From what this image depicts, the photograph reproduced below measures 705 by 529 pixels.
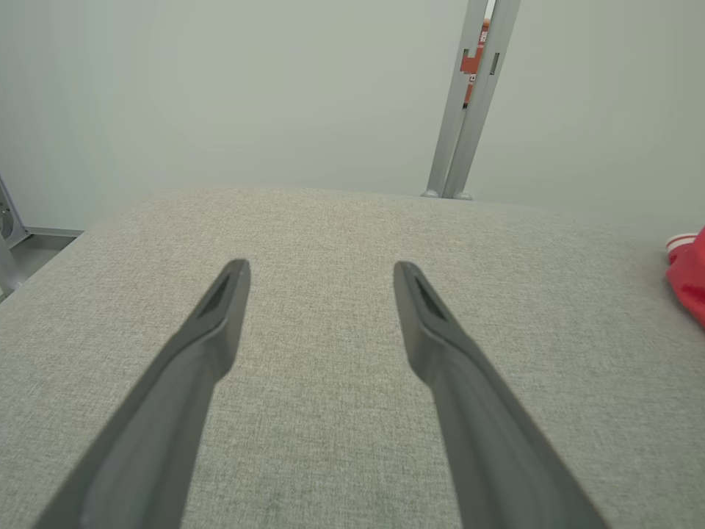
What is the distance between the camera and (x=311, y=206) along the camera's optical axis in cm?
38.5

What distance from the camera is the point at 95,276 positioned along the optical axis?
0.27 meters

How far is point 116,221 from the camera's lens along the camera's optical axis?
1.143ft

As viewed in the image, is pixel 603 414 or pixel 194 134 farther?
pixel 194 134

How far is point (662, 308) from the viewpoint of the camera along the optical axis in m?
0.29

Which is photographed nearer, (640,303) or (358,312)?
(358,312)

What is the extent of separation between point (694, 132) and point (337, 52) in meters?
0.67

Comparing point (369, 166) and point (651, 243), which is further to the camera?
point (369, 166)

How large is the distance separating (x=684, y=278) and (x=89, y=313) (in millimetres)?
443

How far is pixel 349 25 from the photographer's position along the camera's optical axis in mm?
578

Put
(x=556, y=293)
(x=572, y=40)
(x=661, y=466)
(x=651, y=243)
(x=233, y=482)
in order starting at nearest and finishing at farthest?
(x=233, y=482) → (x=661, y=466) → (x=556, y=293) → (x=651, y=243) → (x=572, y=40)

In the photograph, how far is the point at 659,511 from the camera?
0.18 m

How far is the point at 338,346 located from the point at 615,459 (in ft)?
0.50

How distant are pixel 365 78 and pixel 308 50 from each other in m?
0.11

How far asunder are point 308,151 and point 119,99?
37.7 centimetres

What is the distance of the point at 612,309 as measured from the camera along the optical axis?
284 millimetres

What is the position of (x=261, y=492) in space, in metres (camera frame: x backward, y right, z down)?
(-0.163, -0.042, 0.105)

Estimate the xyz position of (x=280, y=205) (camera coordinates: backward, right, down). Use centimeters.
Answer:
(-38.3, -7.7, -6.5)

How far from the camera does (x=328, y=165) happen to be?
0.72 m

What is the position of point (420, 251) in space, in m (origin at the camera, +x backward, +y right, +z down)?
(-0.322, 0.059, -0.012)

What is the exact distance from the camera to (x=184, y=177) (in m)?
0.72

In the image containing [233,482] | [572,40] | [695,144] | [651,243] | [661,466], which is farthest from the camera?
[695,144]

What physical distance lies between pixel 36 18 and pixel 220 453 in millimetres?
804
